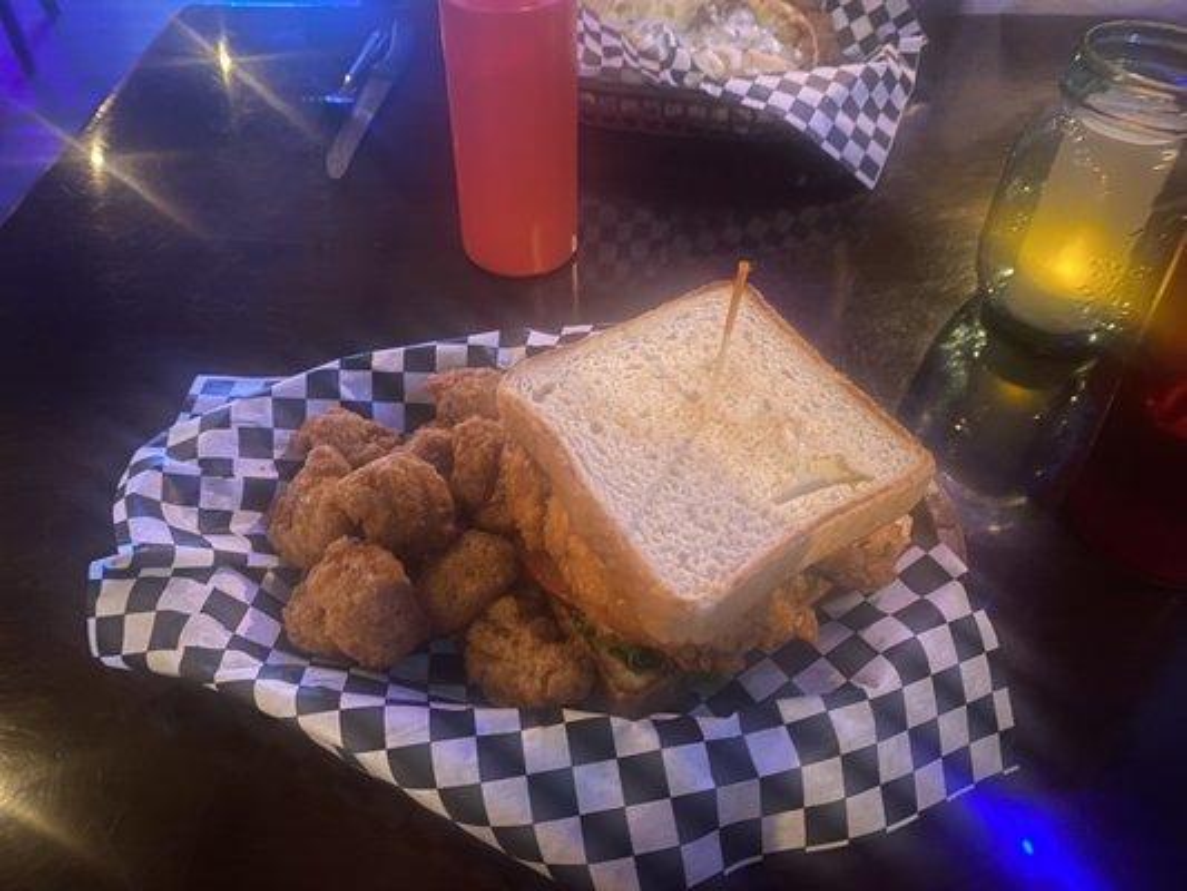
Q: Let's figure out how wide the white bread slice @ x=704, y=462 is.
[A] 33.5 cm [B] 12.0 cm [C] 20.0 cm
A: B
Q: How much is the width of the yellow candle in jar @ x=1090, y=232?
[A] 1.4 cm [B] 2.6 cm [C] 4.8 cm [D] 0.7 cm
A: C
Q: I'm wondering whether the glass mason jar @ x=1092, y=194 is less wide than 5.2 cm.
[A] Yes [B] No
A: B
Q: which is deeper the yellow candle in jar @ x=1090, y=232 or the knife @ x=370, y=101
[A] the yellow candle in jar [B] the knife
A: B
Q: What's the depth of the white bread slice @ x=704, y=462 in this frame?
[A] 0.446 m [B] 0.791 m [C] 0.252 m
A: A
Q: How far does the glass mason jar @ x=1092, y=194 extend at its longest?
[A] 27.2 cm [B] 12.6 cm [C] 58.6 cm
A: B
